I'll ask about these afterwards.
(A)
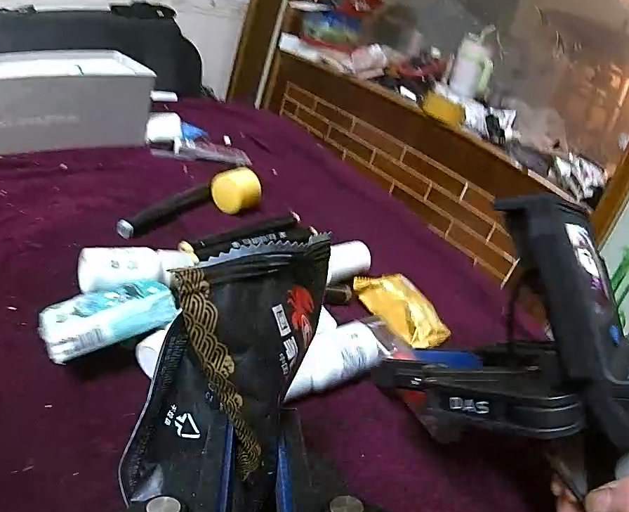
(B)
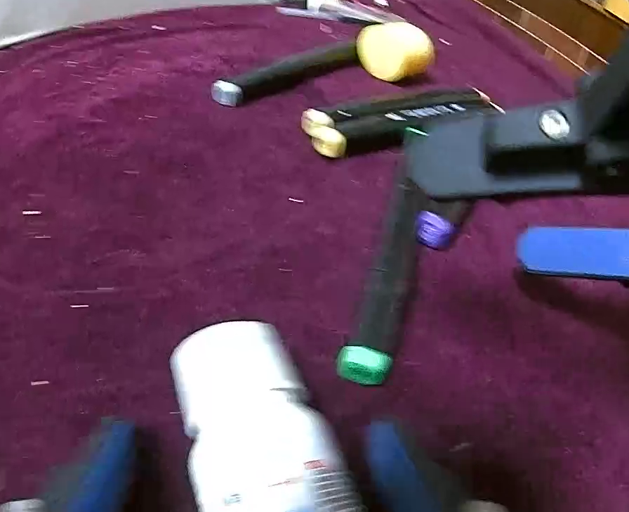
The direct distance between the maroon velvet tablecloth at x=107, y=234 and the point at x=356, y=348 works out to 11 cm.
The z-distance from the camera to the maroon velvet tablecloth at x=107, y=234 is 16 cm.
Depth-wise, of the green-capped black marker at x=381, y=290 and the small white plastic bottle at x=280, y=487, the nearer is the small white plastic bottle.
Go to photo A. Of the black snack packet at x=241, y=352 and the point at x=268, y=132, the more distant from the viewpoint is the point at x=268, y=132.
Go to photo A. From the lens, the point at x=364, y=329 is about 28 cm away.
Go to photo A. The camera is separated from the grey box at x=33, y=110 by 38 cm.
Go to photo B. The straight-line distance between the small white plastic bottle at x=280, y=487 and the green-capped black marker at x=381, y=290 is 8 cm.
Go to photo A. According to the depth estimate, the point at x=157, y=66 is 139 cm from the camera.
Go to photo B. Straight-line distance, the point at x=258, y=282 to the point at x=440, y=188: 8 cm.
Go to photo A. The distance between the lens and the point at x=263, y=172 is 53 cm.
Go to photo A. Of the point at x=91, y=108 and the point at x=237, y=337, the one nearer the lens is the point at x=237, y=337.
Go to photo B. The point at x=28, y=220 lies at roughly 16 cm from the camera.
